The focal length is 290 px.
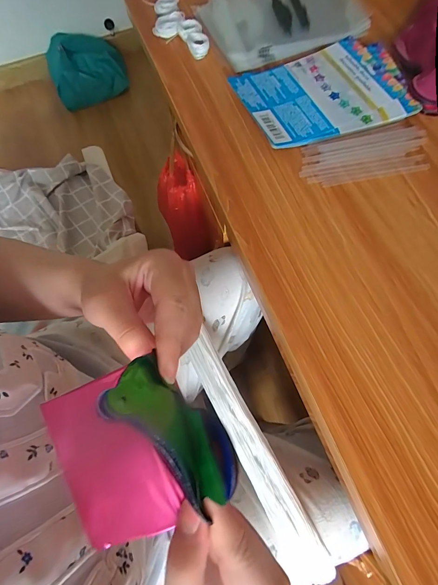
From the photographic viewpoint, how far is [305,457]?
0.44 metres

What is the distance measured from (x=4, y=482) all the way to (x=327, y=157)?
1.278ft

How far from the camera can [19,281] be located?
273 millimetres

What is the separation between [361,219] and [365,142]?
0.321 ft

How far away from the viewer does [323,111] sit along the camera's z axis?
349 millimetres

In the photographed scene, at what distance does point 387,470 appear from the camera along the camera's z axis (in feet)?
0.77

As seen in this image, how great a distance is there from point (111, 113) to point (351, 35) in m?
1.44

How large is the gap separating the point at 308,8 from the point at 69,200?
1.956 feet

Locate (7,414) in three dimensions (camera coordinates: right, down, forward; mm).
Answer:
(-141, 81, 196)

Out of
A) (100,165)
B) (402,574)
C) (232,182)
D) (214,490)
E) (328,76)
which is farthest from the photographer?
(100,165)

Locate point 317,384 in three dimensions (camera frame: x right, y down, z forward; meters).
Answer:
(0.087, 0.081, 0.259)

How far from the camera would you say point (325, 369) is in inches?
10.28

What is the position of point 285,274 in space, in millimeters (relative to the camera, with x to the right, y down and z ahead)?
(65, -18, 289)

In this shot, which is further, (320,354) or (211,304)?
(211,304)

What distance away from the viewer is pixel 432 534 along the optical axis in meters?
0.22

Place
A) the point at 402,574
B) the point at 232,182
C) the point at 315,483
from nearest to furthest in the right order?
the point at 402,574
the point at 232,182
the point at 315,483

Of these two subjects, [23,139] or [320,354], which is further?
[23,139]

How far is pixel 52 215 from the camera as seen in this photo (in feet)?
2.27

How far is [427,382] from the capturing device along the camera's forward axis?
0.26 meters

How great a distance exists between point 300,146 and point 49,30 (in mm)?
1710

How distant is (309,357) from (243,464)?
0.22 meters

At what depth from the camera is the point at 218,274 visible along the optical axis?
488mm

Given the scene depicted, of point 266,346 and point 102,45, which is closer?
point 266,346
